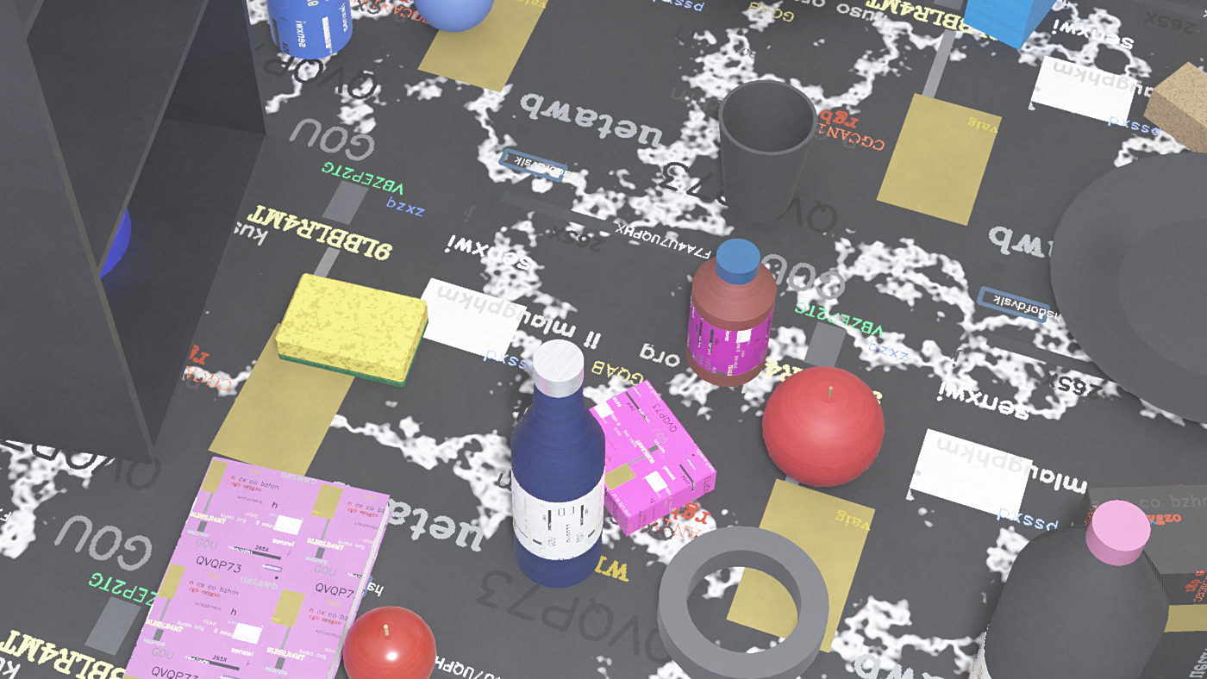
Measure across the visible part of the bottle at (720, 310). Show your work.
Physical size ≈ 5.7 cm
Edge pixels: (691, 306), (772, 318)
Size in pixels = √((772 − 691)² + (318 − 306)²) = 82 px
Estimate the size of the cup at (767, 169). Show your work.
Physical size ≈ 10.8 cm
Edge pixels: (767, 79), (767, 221)
Size in pixels = 221 − 79 = 142 px
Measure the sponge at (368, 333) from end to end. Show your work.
Physical size ≈ 10.0 cm
Edge pixels: (286, 314), (419, 345)
Size in pixels = √((419 − 286)² + (345 − 314)²) = 137 px
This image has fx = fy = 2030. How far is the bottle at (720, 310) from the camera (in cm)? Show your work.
Distance from the camera = focal length × physical size / size in pixels = 2030 × 5.7 / 82 = 141.1 cm
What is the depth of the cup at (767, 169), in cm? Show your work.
Distance from the camera = focal length × physical size / size in pixels = 2030 × 10.8 / 142 = 154.4 cm
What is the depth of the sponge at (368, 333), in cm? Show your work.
Distance from the camera = focal length × physical size / size in pixels = 2030 × 10.0 / 137 = 148.2 cm
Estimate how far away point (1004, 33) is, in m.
1.656
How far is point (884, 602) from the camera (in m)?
1.372
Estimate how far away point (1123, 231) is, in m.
1.546
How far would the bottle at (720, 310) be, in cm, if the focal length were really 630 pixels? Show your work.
Distance from the camera = focal length × physical size / size in pixels = 630 × 5.7 / 82 = 43.8 cm
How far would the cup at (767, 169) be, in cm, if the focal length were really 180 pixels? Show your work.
Distance from the camera = focal length × physical size / size in pixels = 180 × 10.8 / 142 = 13.7 cm
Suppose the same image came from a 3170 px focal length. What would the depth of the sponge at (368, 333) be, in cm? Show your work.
Distance from the camera = focal length × physical size / size in pixels = 3170 × 10.0 / 137 = 231.4 cm
